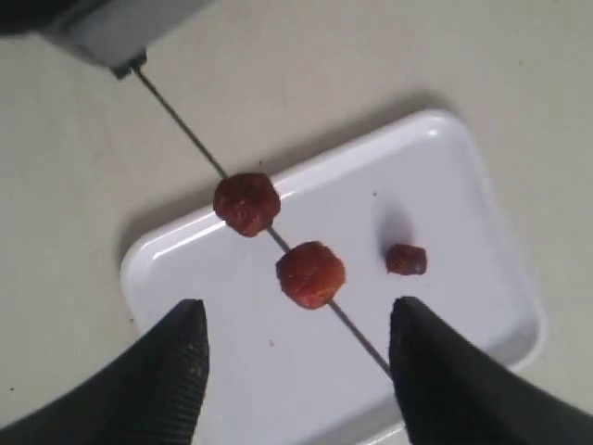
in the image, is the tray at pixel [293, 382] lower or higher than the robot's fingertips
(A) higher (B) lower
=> (B) lower
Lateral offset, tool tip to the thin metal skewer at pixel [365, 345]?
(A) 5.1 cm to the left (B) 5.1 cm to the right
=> (B) 5.1 cm to the right
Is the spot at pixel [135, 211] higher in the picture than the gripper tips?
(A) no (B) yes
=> (B) yes
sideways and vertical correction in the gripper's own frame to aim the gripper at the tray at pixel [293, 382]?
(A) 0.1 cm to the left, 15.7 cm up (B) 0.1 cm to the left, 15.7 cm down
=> (B) 0.1 cm to the left, 15.7 cm down
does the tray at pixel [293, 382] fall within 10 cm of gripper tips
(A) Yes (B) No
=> (B) No
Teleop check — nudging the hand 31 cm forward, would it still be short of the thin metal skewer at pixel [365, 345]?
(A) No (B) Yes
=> (A) No
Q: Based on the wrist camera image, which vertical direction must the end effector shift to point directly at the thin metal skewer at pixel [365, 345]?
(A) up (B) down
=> (B) down
